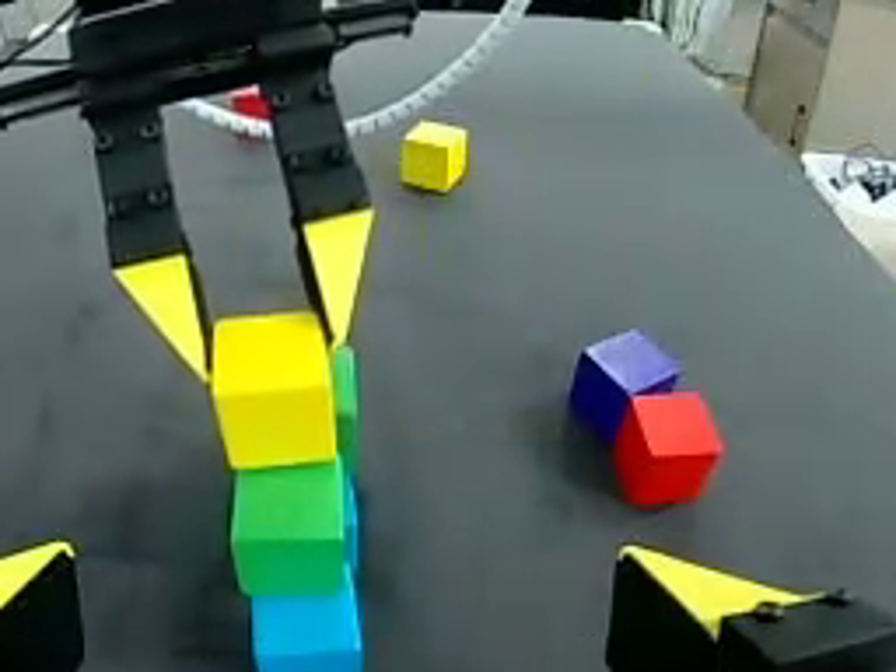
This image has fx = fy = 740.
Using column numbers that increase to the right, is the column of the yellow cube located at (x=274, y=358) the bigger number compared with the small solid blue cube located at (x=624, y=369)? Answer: no
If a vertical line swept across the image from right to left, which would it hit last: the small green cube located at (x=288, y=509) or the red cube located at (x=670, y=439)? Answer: the small green cube
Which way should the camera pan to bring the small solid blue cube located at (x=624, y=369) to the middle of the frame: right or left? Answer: right
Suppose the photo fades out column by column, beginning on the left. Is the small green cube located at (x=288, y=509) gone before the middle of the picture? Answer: yes
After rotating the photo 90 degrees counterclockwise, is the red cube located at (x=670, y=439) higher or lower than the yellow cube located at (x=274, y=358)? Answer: higher
